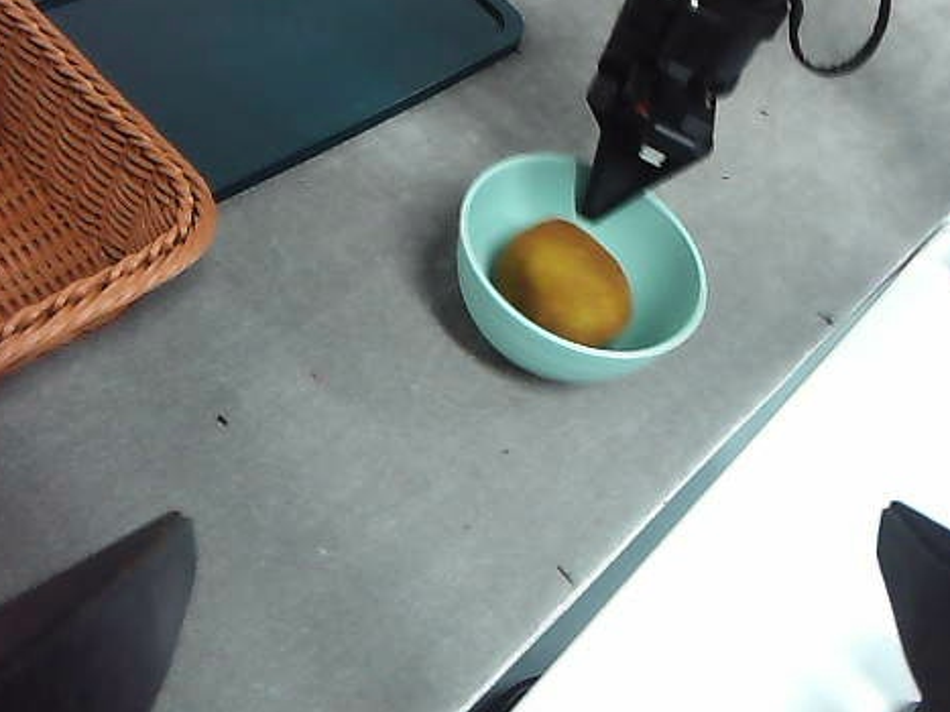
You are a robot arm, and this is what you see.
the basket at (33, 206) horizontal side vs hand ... Left.
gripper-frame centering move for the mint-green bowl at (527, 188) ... Left: 0.7 cm, down: 3.0 cm.
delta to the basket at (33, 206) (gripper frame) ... Left: 22.4 cm, down: 2.9 cm, forward: 29.4 cm.
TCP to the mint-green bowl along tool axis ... 33.2 cm.
